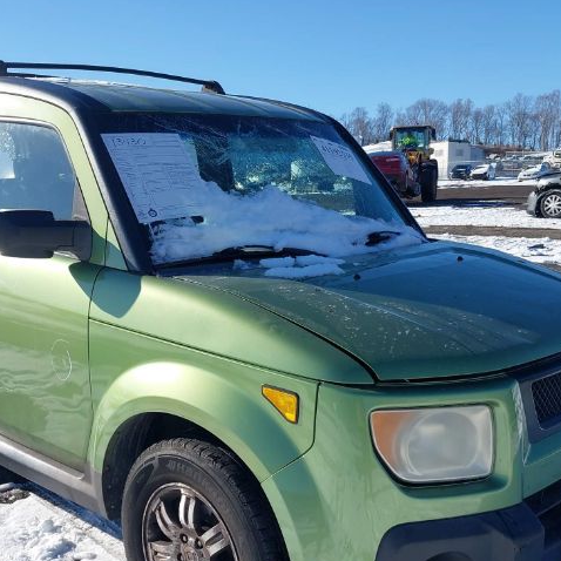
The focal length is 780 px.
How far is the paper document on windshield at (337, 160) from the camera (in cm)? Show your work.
Edges: (311, 136), (370, 184)
Real size ≈ 37.5 cm
Size in the image = sqrt((370 - 311)^2 + (184 - 136)^2) = 76 px
Distance = focal length * real size / size in the image = 780 * 37.5 / 76 = 384.9 cm
